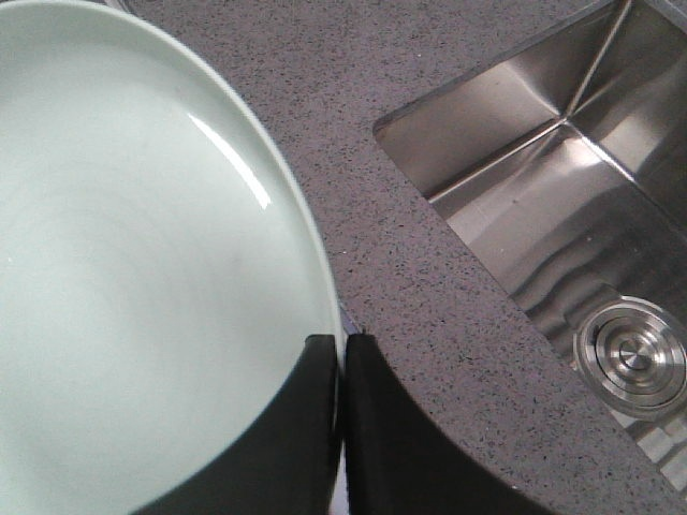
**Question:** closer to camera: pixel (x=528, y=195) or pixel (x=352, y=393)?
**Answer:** Pixel (x=352, y=393)

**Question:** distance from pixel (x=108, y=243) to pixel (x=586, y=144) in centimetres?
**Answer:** 66.6 cm

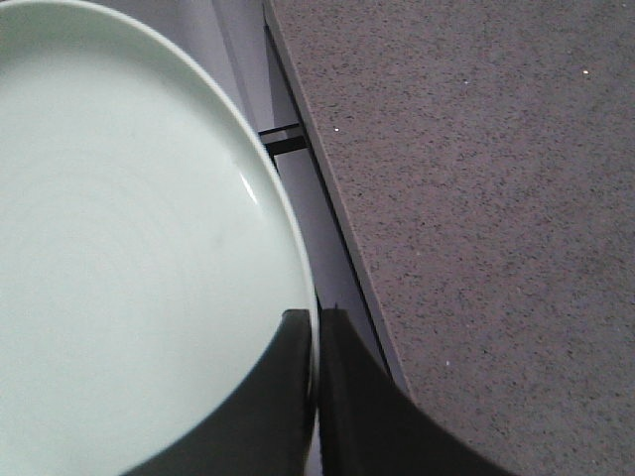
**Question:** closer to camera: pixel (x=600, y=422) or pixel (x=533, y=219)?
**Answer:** Pixel (x=600, y=422)

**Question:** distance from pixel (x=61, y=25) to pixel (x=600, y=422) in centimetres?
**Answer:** 38.4 cm

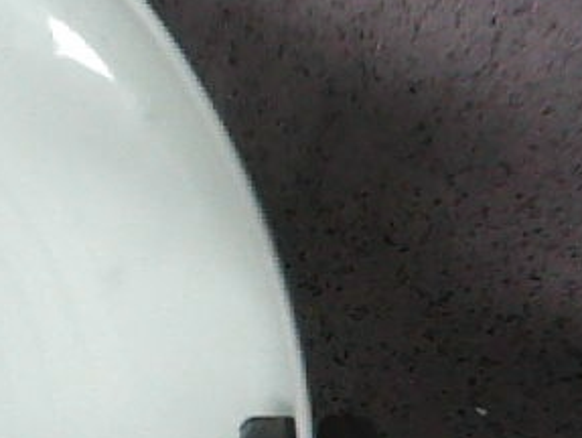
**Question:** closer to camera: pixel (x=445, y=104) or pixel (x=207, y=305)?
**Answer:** Pixel (x=207, y=305)

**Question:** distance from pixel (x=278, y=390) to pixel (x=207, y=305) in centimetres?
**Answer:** 1.6 cm

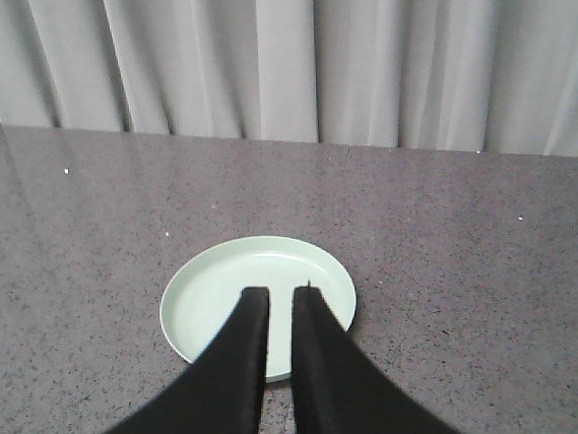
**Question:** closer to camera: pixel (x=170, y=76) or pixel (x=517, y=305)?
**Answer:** Pixel (x=517, y=305)

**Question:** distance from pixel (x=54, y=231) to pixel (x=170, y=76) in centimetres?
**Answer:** 30.6 cm

